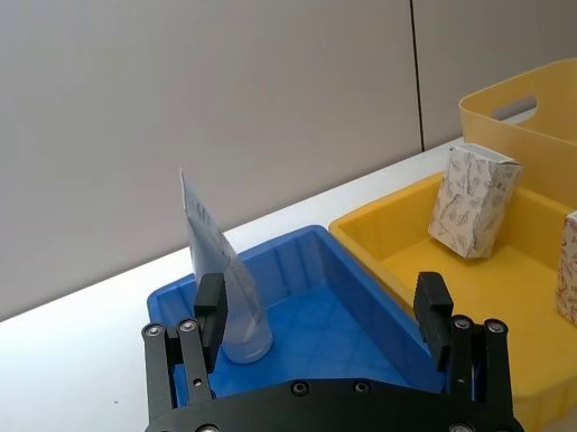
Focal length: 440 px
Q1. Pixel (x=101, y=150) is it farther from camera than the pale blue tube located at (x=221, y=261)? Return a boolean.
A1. true

